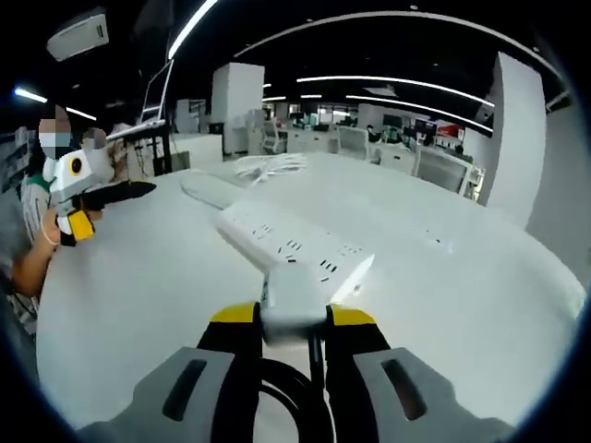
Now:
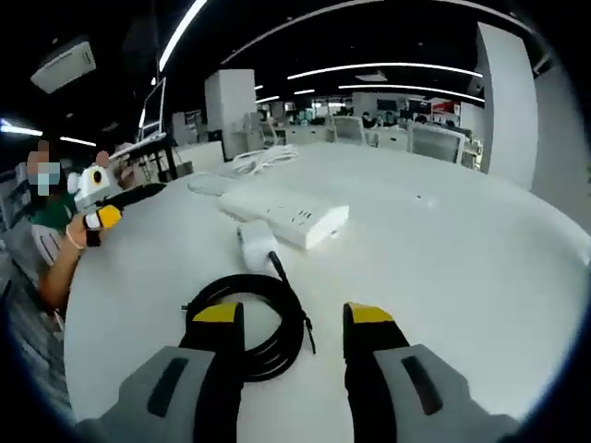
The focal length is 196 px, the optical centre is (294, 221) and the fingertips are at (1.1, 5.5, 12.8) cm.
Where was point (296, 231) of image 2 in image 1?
[320, 290]
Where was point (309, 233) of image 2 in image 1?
[335, 294]
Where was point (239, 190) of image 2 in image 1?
[242, 205]
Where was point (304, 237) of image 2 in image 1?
[328, 299]
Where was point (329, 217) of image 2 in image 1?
[356, 272]
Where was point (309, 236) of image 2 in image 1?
[334, 297]
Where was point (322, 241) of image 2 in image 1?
[345, 299]
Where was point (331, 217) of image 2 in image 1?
[358, 271]
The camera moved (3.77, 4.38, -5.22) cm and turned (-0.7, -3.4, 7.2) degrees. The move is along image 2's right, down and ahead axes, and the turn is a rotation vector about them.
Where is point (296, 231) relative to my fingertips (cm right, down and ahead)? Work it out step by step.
Match in image 1: (320, 290)
Lens distortion: small
With the camera's turn undone = (320, 290) rotated by (0.7, 3.4, -7.2) degrees = (340, 284)
Parallax in y = 284 − 231 = 53 px
Pixels from centre = 284 − 221 = 63 px
Depth = (focal length × move down − pixels from centre × move ahead) / parallax = (196 × 4.38 − 63 × (-5.22)) / 53 = (858.48 − (-328.86)) / 53 = 1187.34 / 53 = 22.4 cm
Right of the camera = (x − centre x) × depth / focal length = (296 − 294) × 22.4 / 196 = 0.2 cm
Down from the camera = (y − centre y) × depth / focal length = (231 − 221) × 22.4 / 196 = 1.1 cm
Offset = (right, down, depth) − fingertips = (0.2, 1.1, 22.4) − (1.1, 5.5, 12.8) = (-0.9, -4.4, 9.6) cm
Between the fingers? no
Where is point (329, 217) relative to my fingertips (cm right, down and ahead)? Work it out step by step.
Match in image 1: (356, 272)
Lens distortion: too large to triangulate
Depth by eye ≈ 23.0 cm
Right of the camera = (x − centre x) × depth / focal length = (329 − 294) × 23.0 / 196 = 4.1 cm
Down from the camera = (y − centre y) × depth / focal length = (217 − 221) × 23.0 / 196 = -0.5 cm
Offset = (right, down, depth) − fingertips = (4.1, -0.5, 23.0) − (1.1, 5.5, 12.8) = (3.0, -6.0, 10.2) cm
Between the fingers? no
